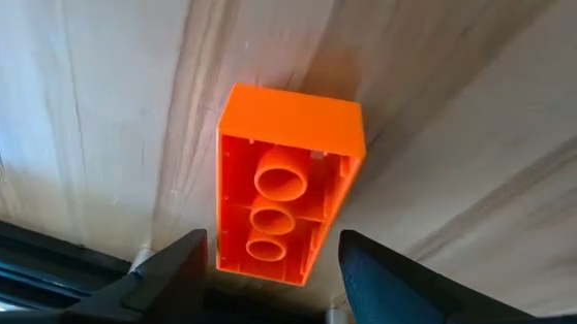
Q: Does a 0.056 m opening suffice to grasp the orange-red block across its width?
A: yes
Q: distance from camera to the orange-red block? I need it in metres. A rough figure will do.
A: 0.08 m
